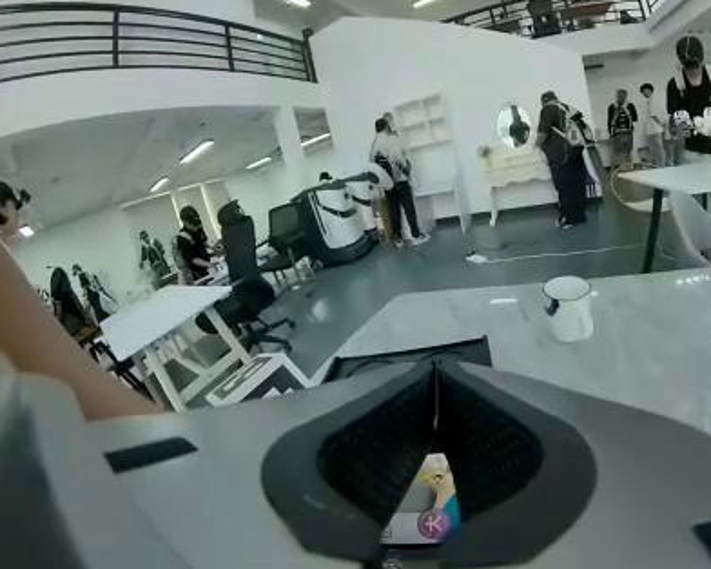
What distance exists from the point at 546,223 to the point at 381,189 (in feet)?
7.009

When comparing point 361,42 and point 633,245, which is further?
point 361,42

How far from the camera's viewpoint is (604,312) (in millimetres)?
377

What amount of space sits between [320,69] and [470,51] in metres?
2.439

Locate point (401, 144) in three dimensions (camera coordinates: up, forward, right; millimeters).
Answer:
(1873, 3308, 553)

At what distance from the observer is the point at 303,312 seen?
2.708 meters

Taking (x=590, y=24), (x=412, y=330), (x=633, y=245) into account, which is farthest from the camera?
(x=590, y=24)

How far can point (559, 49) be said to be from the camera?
1.886 meters

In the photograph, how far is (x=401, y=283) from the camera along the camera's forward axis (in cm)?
256.9

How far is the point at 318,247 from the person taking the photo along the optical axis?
3539 mm

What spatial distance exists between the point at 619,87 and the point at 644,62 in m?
0.775

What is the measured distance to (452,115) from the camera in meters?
2.978

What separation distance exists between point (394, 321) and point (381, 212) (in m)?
3.156

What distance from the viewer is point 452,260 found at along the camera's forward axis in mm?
2644

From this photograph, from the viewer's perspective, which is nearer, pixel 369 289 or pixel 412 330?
pixel 412 330

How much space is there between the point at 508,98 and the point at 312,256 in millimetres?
3287

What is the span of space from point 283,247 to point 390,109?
7.989ft

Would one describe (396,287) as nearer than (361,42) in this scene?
Yes

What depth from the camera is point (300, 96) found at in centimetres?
357.7

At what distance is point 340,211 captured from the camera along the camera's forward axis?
3.414m

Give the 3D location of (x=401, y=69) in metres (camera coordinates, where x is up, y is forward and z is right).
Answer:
(2.938, 3.015, 0.480)

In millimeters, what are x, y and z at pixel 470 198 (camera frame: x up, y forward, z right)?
(1181, 3413, 1574)

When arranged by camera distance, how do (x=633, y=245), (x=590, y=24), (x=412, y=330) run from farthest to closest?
1. (x=590, y=24)
2. (x=633, y=245)
3. (x=412, y=330)
